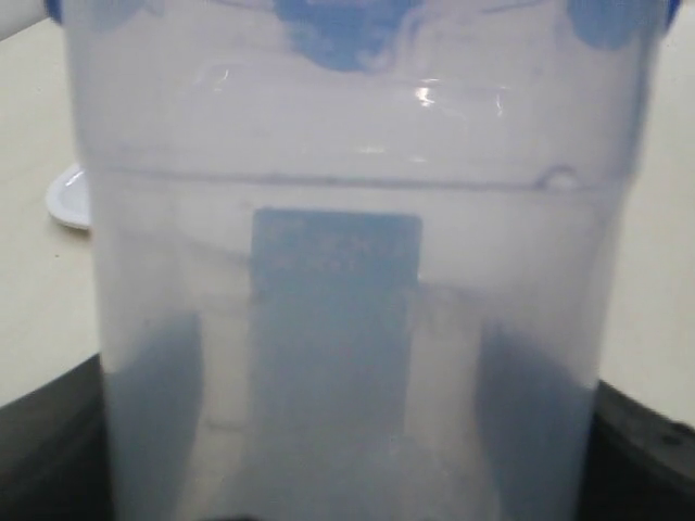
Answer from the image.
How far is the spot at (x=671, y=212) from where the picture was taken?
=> The spot at (x=671, y=212) sits about 10.5in away.
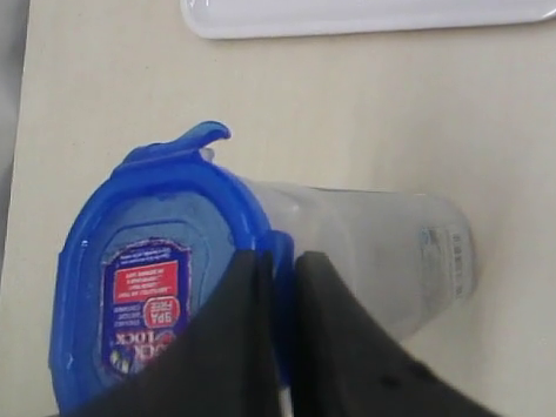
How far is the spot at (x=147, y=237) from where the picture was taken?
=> The spot at (x=147, y=237) sits about 6.0in away.
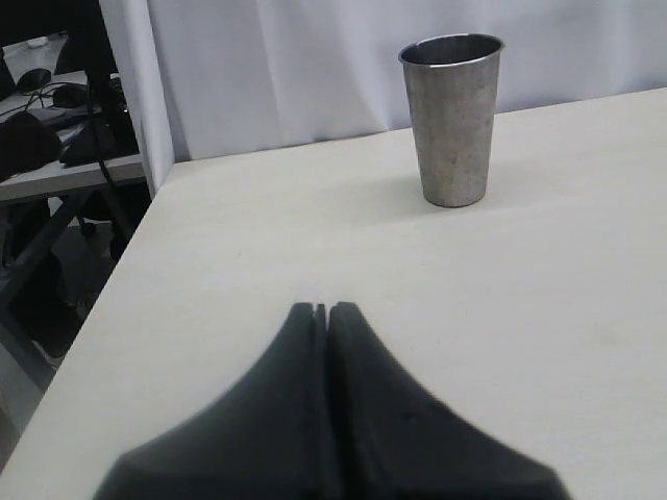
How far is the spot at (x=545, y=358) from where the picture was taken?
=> The spot at (x=545, y=358) sits about 13.2in away.
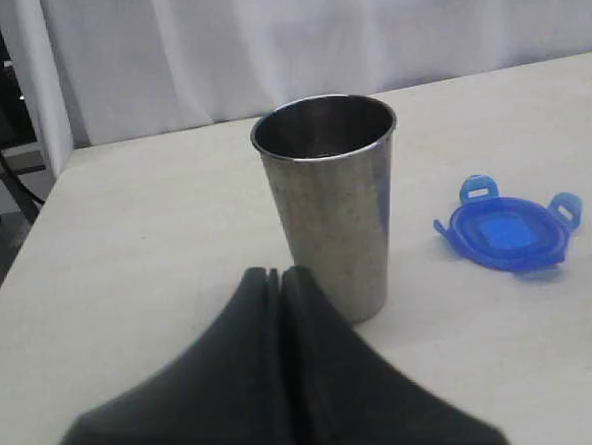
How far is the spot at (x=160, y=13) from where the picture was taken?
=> The spot at (x=160, y=13) sits about 23.1in away.
